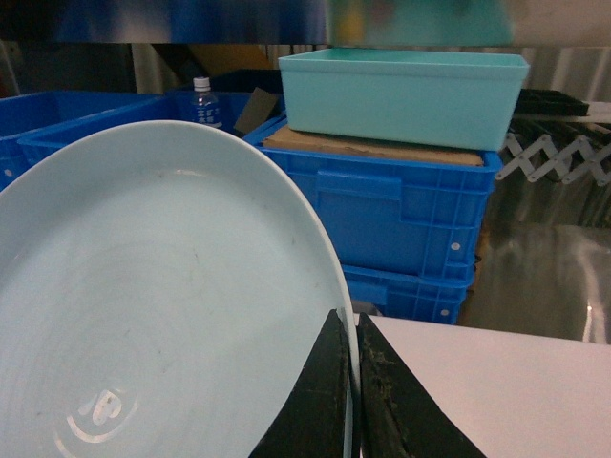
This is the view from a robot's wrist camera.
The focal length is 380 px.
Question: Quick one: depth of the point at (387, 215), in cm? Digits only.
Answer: 49.1

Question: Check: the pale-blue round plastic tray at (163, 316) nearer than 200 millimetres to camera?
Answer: Yes.

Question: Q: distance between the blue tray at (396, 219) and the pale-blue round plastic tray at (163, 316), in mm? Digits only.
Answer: 400

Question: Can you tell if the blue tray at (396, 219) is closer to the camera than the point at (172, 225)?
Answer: No.

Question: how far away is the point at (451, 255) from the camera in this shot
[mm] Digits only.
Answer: 496

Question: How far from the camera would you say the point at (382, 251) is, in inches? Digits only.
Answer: 20.5

